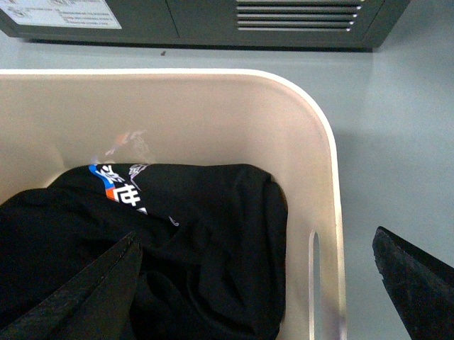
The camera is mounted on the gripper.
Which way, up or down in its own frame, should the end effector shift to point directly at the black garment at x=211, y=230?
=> down
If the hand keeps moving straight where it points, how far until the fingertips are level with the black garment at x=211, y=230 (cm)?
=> 14.2
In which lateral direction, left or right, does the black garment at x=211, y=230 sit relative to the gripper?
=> left
